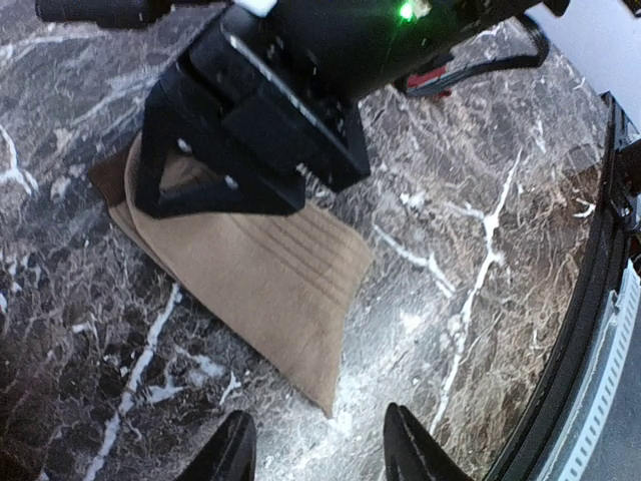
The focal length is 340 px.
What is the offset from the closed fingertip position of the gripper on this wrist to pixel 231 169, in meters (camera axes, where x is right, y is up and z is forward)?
(-0.028, 0.075, 0.019)

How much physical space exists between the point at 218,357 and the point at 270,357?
0.090 ft

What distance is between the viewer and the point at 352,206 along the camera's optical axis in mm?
207

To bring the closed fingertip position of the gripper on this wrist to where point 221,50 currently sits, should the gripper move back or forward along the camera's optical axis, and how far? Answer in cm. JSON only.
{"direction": "back", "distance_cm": 1.8}

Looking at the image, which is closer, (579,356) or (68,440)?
(68,440)

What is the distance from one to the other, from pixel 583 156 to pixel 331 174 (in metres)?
0.38

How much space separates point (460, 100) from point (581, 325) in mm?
229

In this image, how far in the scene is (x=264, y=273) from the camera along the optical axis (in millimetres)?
172

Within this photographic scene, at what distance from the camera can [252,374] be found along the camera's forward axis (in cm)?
16.7

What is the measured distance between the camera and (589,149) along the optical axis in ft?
1.04

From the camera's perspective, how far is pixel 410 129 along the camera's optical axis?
9.34 inches

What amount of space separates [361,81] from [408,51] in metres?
0.02

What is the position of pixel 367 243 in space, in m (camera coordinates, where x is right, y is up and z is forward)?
(0.033, -0.001, 0.203)

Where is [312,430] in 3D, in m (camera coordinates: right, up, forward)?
(0.001, -0.101, 0.166)

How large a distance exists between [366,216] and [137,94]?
16.9cm

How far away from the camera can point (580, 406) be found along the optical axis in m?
0.21

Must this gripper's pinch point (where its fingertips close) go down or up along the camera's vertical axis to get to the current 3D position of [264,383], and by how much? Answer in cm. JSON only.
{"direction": "down", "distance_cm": 2.1}

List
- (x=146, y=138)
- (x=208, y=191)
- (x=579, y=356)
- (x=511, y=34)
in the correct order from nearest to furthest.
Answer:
(x=146, y=138)
(x=208, y=191)
(x=579, y=356)
(x=511, y=34)

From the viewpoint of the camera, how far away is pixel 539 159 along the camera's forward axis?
0.902ft

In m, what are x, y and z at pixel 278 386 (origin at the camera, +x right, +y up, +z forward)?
(-0.017, -0.075, 0.169)

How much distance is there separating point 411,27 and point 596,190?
365mm

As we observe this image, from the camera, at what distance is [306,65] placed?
0.10 metres

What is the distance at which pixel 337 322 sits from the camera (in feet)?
0.60

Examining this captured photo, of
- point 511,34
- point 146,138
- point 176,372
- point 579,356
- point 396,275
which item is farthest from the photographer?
point 511,34

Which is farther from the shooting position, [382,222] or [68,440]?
[382,222]

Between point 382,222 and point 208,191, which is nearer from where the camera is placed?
point 208,191

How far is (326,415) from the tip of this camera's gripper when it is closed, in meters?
0.09
